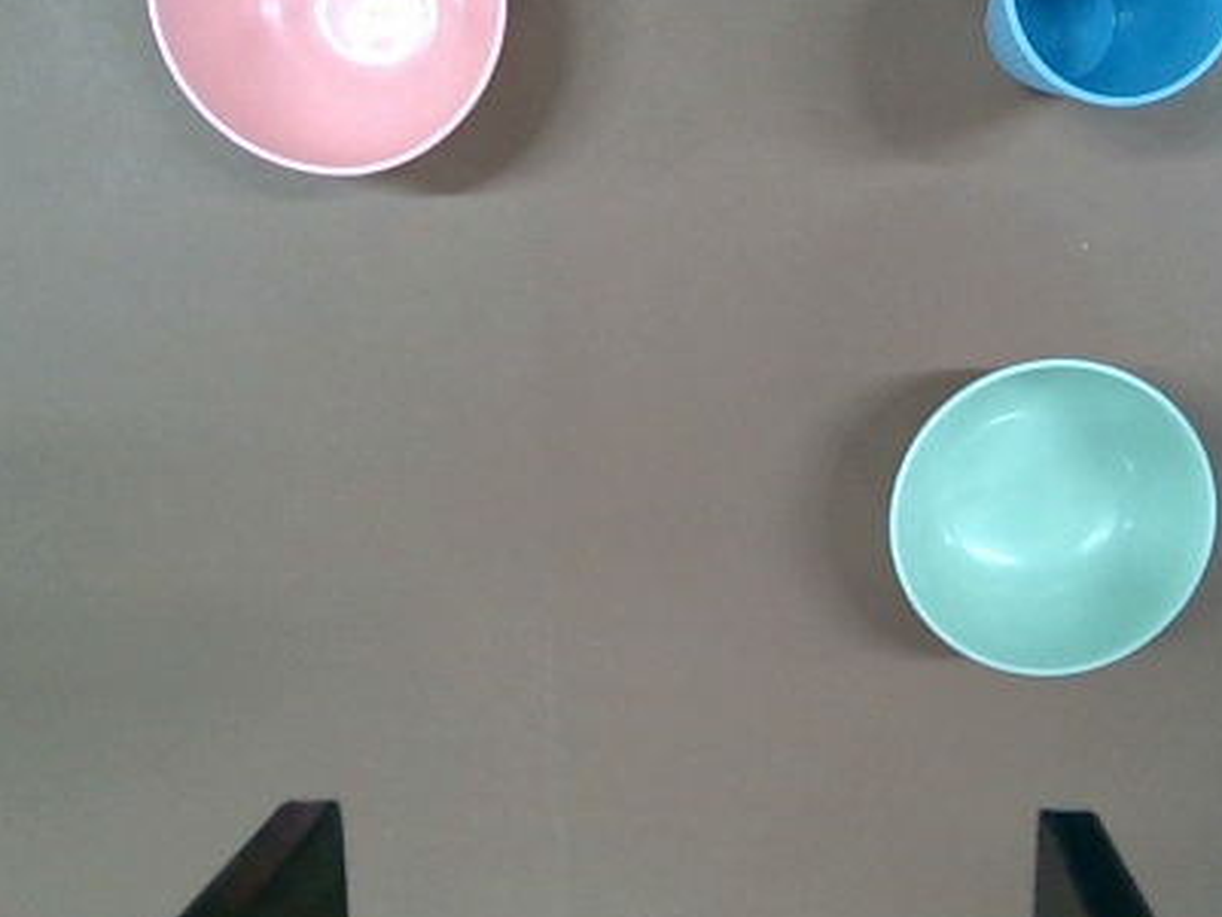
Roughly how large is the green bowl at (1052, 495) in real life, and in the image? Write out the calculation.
Physical size ≈ 13.4 cm
Edges: (891, 517), (1214, 517)
Apparent size = 1214 - 891 = 323 px
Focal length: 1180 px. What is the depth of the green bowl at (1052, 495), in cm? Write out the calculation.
Depth = focal length · physical size / apparent size = 1180 · 13.4 / 323 = 49.0 cm
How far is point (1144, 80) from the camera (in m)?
0.45
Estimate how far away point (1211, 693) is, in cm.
56.2
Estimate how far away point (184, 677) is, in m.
0.55
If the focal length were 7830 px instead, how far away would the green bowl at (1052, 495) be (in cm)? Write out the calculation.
Depth = focal length · physical size / apparent size = 7830 · 13.4 / 323 = 324.8 cm
